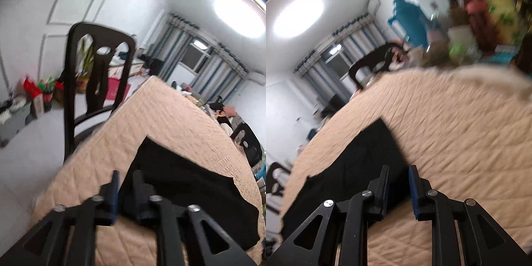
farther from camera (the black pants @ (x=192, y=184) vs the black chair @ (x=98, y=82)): the black chair
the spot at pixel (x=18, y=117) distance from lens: 701 mm
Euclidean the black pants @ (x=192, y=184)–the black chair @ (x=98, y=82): 529 mm
